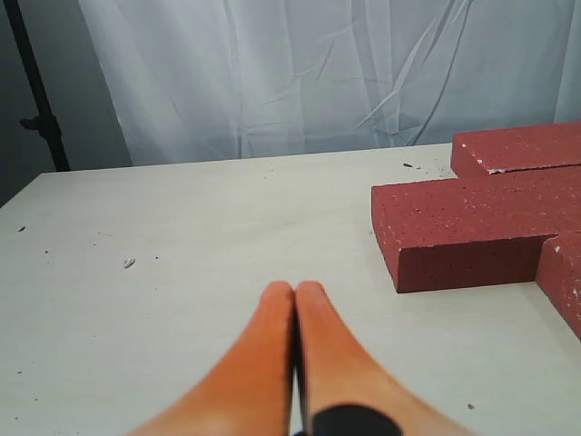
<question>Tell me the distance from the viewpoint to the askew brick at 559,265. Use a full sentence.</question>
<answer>The askew brick at 559,265 sits 357 millimetres from the camera.</answer>
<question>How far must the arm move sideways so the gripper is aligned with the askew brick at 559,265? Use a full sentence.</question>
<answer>With respect to the gripper tips, the lateral displacement of the askew brick at 559,265 is 212 millimetres right.</answer>
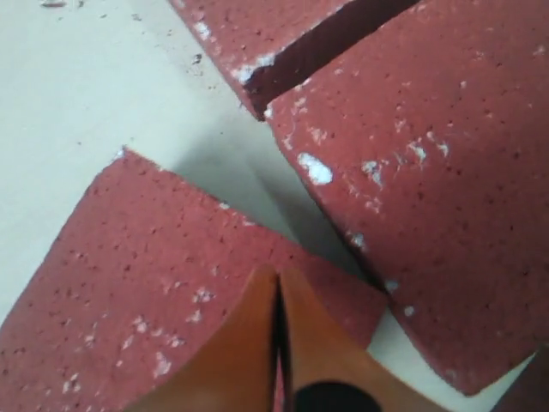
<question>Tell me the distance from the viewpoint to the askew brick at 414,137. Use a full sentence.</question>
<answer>The askew brick at 414,137 sits 152 millimetres from the camera.</answer>
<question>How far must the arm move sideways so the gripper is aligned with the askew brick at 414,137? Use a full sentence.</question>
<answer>With respect to the gripper tips, the lateral displacement of the askew brick at 414,137 is 49 millimetres right.</answer>
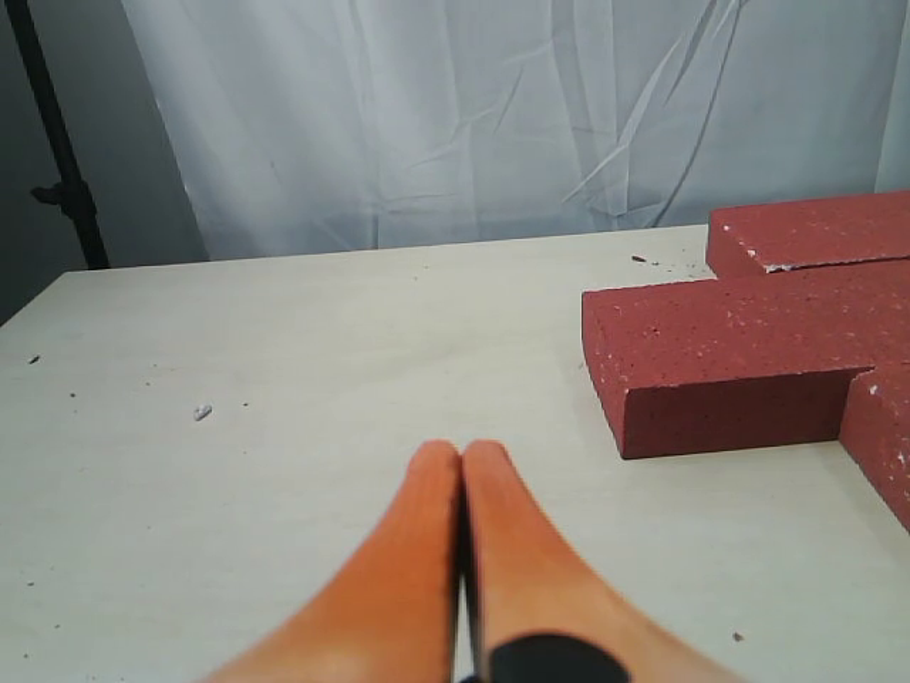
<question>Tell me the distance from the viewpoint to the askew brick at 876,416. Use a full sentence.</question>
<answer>The askew brick at 876,416 sits 359 millimetres from the camera.</answer>
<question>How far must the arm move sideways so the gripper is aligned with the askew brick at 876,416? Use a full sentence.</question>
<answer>With respect to the gripper tips, the lateral displacement of the askew brick at 876,416 is 213 millimetres right.</answer>
